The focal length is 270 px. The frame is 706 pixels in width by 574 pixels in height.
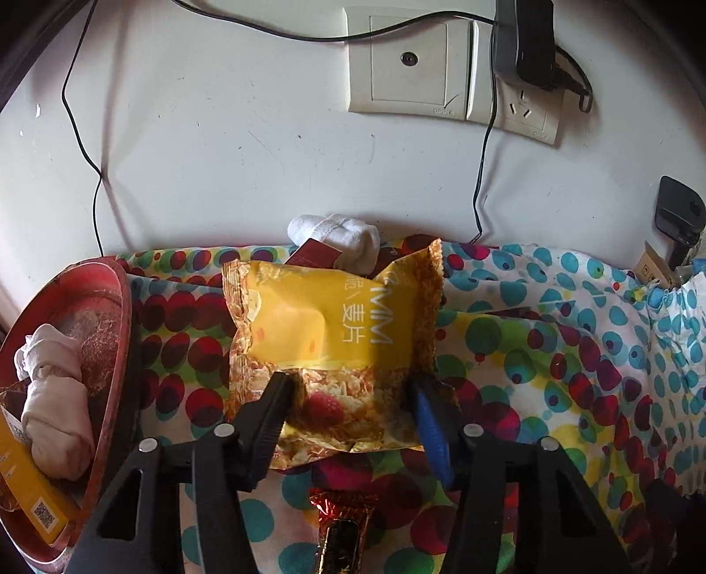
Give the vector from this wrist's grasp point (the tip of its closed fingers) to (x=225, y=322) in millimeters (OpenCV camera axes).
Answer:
(-86, -23, 46)

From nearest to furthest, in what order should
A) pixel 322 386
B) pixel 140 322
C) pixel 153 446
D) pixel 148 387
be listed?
pixel 153 446 < pixel 322 386 < pixel 148 387 < pixel 140 322

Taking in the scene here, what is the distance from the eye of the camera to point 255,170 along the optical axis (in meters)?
0.193

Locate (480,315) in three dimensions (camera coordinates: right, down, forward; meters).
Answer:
(0.085, 0.007, 0.161)

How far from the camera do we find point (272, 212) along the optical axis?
223 millimetres

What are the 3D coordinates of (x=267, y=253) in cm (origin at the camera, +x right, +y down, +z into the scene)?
(-7.1, -4.5, 22.9)

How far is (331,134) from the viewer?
0.172 m

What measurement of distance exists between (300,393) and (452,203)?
0.639 ft

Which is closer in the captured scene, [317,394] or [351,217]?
[317,394]

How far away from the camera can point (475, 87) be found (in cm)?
12.8

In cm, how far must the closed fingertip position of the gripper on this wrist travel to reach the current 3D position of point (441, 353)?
6.5

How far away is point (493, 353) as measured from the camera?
15.5 cm

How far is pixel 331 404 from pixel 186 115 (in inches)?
9.15

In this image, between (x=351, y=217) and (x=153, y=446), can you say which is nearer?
(x=153, y=446)

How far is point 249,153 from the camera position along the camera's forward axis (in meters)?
0.182

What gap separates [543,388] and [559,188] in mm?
183

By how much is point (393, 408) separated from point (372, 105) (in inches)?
7.24

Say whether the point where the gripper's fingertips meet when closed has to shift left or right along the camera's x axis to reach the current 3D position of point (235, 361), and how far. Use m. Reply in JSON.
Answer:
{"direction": "left", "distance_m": 0.057}

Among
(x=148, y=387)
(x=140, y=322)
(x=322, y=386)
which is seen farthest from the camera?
(x=140, y=322)

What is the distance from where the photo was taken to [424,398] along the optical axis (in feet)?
0.300

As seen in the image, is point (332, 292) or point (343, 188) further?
point (343, 188)

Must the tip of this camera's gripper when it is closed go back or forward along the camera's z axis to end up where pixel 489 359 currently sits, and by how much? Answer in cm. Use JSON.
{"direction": "forward", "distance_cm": 2.4}

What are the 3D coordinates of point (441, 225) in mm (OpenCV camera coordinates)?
(84, -71, 227)

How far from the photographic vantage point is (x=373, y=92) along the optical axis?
0.141m

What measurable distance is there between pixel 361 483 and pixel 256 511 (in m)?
0.057

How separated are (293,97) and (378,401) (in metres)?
0.197

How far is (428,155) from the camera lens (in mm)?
180
